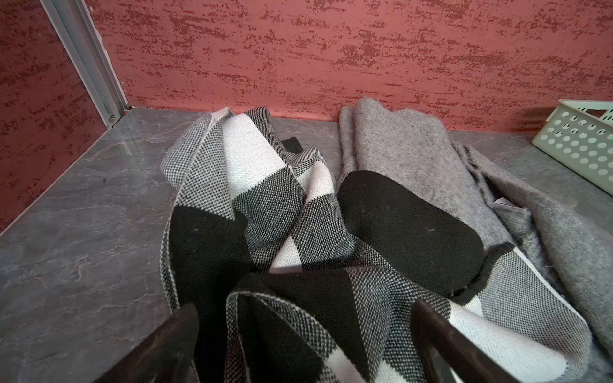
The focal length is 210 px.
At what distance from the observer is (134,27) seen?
33.0cm

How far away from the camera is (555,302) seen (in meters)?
0.196

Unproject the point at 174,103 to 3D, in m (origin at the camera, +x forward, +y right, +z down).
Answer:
(0.412, -0.249, -0.155)

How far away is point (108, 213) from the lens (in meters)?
0.223

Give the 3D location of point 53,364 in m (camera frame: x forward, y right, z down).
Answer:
(0.141, -0.165, 0.108)

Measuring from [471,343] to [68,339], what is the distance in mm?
240

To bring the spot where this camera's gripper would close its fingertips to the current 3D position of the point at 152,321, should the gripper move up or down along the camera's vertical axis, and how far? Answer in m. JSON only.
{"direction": "down", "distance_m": 0.044}

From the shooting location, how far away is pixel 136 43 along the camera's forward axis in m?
0.344

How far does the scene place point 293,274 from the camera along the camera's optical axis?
0.437 feet

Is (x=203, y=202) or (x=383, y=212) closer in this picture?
(x=203, y=202)

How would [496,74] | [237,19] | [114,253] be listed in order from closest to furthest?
[114,253]
[237,19]
[496,74]

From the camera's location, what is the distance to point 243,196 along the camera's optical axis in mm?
181

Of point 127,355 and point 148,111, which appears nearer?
point 127,355

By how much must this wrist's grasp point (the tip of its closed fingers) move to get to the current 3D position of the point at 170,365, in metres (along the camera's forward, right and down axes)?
(-0.016, -0.050, 0.011)

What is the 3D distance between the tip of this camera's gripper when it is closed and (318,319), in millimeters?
21

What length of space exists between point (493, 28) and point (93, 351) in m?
0.623

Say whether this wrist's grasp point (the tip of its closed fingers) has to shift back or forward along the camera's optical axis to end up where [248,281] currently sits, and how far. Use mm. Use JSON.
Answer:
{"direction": "forward", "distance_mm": 29}

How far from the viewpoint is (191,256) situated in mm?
135

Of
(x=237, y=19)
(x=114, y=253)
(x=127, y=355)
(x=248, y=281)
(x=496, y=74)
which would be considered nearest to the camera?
(x=127, y=355)

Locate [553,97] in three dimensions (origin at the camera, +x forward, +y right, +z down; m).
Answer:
(0.453, 0.526, -0.184)

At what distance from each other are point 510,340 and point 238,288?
0.161 metres

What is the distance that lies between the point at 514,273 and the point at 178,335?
276 millimetres

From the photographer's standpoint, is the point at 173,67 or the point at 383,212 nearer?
the point at 383,212

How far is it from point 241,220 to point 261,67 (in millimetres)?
304

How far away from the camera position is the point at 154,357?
0.068m

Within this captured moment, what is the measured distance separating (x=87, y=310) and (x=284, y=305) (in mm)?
167

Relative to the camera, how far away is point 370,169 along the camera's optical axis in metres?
0.259
